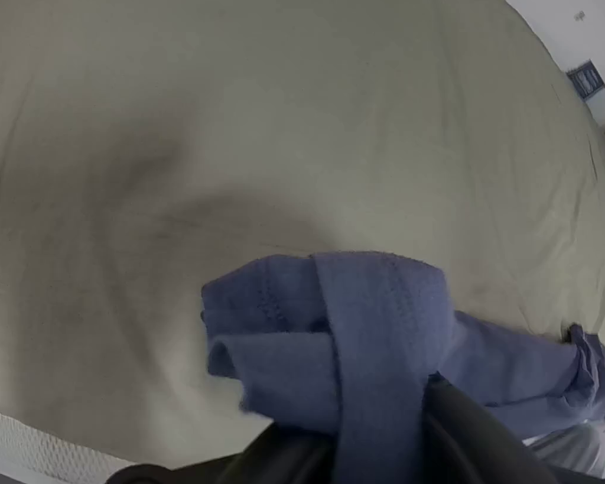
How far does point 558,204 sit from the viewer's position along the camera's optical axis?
17.20 inches

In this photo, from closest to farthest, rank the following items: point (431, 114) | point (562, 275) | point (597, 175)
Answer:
point (431, 114), point (562, 275), point (597, 175)

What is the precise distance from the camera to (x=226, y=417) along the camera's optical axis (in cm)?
16.5

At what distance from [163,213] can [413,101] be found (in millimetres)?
253

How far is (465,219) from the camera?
295 millimetres

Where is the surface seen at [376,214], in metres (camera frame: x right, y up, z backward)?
(0.055, 0.021, -0.244)

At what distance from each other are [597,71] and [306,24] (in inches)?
53.35

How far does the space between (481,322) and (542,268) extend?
187 millimetres

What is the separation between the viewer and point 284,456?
2.70 inches

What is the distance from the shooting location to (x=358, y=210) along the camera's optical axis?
237mm

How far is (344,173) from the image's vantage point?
0.782ft

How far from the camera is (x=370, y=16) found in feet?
0.994

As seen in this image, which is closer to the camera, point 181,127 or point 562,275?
point 181,127

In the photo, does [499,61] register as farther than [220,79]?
Yes

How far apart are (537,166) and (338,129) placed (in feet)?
1.256

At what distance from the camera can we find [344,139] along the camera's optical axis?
0.246 m

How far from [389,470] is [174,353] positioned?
0.124 m

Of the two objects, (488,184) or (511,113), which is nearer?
(488,184)

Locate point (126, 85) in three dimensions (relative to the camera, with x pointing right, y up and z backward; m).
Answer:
(-0.113, 0.090, -0.177)

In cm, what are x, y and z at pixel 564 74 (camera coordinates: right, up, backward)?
(90.4, 61.4, -83.5)

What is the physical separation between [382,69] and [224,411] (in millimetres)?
307

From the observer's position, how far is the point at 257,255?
19.6cm

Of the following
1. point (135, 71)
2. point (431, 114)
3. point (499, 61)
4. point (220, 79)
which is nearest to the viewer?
point (135, 71)
